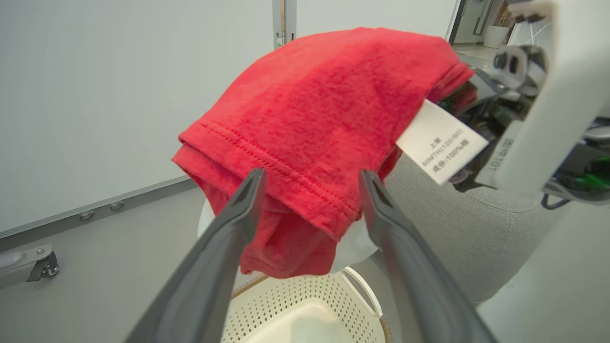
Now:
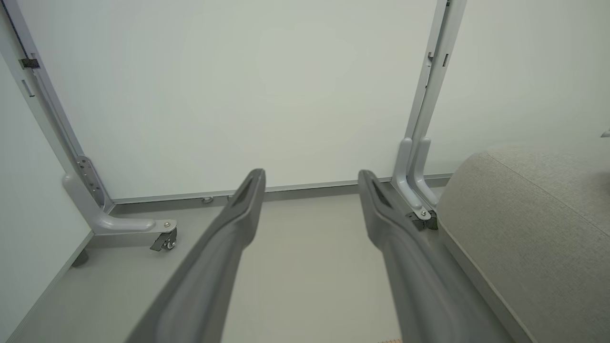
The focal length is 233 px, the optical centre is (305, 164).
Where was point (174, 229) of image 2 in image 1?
[51, 254]
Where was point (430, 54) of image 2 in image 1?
[278, 34]
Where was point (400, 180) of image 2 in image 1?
hidden
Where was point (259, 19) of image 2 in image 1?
[90, 11]
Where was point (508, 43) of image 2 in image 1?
[339, 20]
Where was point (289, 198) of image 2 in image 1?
[182, 190]
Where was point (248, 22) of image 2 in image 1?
[78, 16]
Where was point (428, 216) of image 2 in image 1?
hidden
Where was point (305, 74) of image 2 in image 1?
[159, 63]
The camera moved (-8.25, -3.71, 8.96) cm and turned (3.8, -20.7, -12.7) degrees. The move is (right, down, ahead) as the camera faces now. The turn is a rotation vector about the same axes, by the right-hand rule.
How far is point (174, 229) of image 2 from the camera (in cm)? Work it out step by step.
Match in image 1: (51, 254)
Lens distortion: too large to triangulate
Depth by eye ≈ 64.1 cm
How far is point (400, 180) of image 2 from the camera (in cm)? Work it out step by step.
Match in image 1: hidden, so can't triangulate
Depth by eye ≈ 82.0 cm
